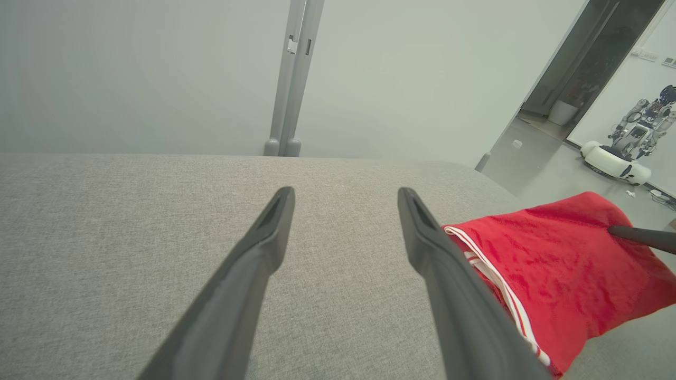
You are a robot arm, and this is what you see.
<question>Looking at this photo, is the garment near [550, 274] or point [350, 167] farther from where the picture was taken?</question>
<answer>Point [350, 167].</answer>
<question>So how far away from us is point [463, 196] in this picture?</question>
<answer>About 45.8 centimetres.</answer>
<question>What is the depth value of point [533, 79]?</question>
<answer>About 100.3 centimetres.</answer>
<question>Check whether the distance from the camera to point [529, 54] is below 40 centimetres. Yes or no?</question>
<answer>No.</answer>
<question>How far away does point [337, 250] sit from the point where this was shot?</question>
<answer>About 25.8 centimetres.</answer>
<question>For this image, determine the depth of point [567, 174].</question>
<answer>About 221.7 centimetres.</answer>
